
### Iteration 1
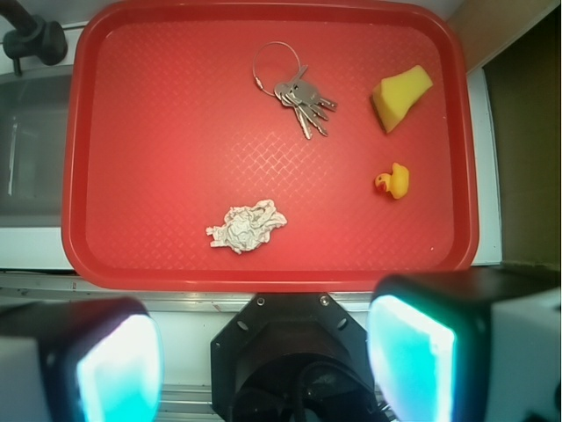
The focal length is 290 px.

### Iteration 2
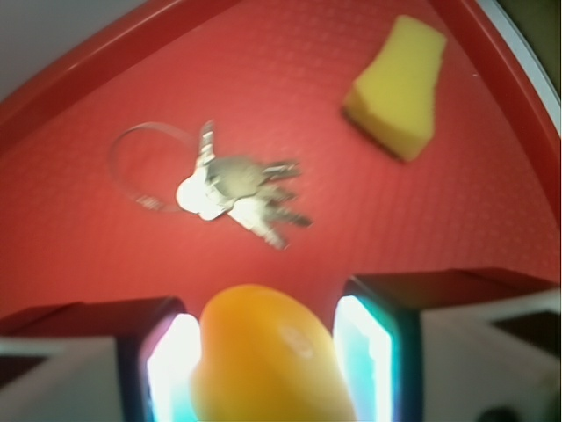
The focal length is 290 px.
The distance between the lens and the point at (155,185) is 0.162 meters.
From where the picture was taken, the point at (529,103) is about 0.146 meters away.
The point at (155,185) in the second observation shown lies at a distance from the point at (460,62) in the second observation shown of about 0.191 meters.
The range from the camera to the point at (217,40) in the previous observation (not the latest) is 0.301 meters.
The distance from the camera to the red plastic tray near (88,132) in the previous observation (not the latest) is 0.290 meters.
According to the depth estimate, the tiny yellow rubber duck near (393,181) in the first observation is 0.271 meters from the camera.
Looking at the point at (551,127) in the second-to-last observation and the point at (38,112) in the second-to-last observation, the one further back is the point at (38,112) in the second-to-last observation.
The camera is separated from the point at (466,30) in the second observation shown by 0.153 meters.
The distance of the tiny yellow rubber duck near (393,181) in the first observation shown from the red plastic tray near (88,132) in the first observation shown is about 0.310 meters.
